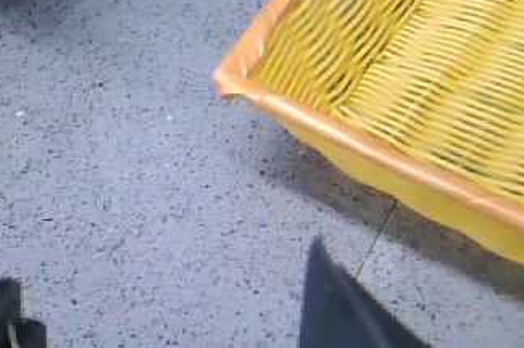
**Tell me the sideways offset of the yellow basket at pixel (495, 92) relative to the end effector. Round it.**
Right: 0.17 m

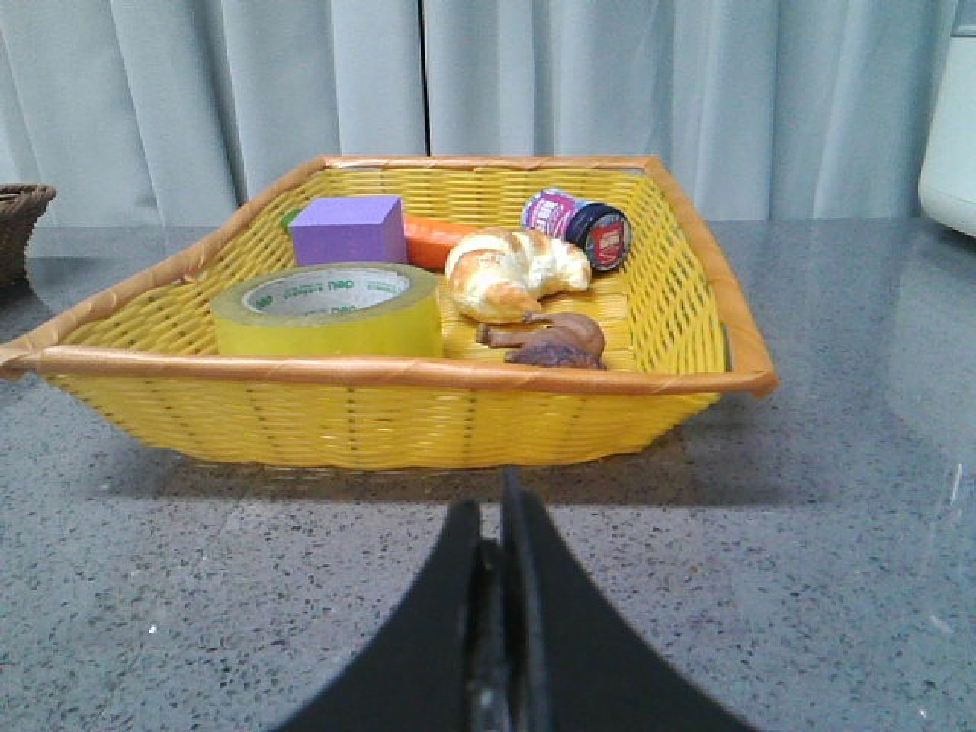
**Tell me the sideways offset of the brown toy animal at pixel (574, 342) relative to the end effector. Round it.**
Right: 0.04 m

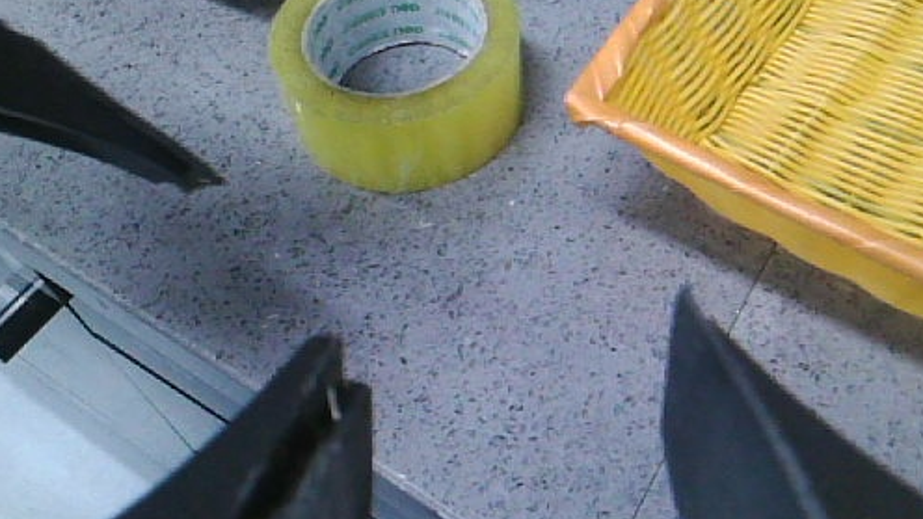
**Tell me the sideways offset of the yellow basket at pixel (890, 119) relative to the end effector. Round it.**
Right: 0.17 m

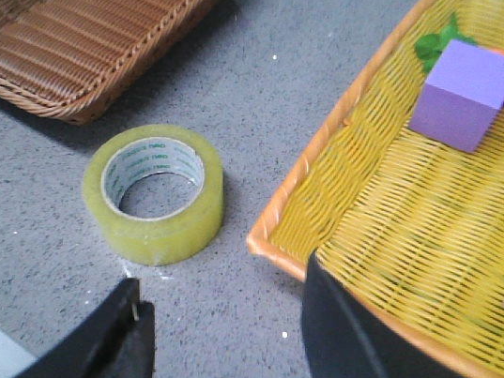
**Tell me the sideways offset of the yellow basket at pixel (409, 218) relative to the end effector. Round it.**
Right: 0.15 m

